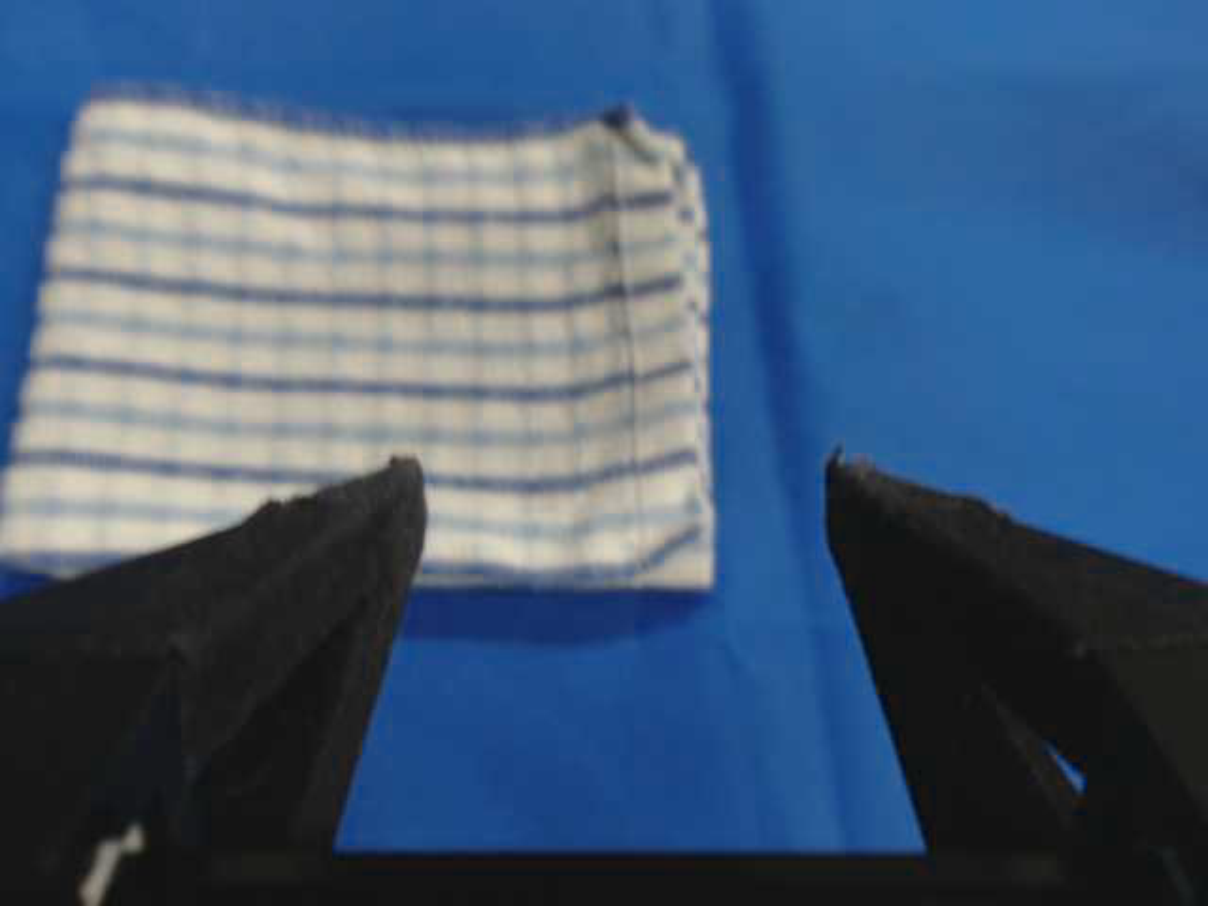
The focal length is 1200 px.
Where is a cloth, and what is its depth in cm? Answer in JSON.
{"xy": [291, 297], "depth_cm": 33.8}
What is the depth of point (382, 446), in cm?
32.3
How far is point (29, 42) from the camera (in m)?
0.369
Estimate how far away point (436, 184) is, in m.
0.352
